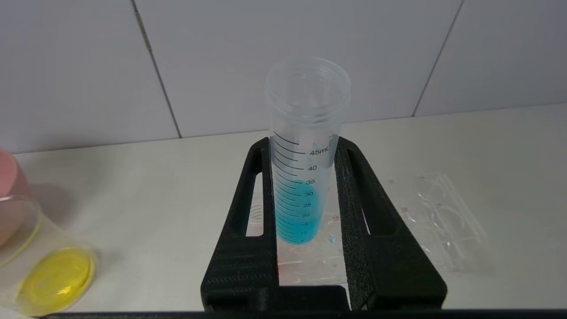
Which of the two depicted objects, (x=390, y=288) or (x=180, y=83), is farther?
(x=180, y=83)

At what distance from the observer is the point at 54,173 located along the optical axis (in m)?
0.420

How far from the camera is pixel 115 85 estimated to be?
1.252 ft

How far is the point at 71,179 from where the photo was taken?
1.355 feet

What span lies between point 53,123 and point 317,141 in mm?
460

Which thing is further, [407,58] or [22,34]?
[407,58]

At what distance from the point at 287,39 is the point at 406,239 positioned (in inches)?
13.42

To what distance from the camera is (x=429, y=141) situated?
0.464 meters

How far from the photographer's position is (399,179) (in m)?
0.412

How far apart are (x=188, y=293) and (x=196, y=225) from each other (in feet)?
0.270

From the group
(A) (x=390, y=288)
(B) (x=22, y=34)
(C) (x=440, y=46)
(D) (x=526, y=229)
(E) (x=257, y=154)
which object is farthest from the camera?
(C) (x=440, y=46)

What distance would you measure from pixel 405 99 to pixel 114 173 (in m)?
0.471

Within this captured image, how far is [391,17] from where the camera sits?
0.365m

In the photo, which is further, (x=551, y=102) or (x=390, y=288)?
(x=551, y=102)

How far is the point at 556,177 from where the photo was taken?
41.5 centimetres

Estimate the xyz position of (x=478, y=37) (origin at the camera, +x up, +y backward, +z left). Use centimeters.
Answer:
(17.1, -40.3, -28.2)

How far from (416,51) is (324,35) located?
14.2cm

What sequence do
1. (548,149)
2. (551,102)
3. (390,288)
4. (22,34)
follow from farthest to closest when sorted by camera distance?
(551,102), (548,149), (22,34), (390,288)

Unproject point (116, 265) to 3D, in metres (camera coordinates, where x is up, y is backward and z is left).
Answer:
(-0.126, -0.331, 0.192)

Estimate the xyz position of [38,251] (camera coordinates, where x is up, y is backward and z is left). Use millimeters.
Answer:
(-111, -335, 287)

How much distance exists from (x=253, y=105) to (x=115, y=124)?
8.27 inches

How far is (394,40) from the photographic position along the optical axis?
1.276 ft

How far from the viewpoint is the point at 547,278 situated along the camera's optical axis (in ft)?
1.050
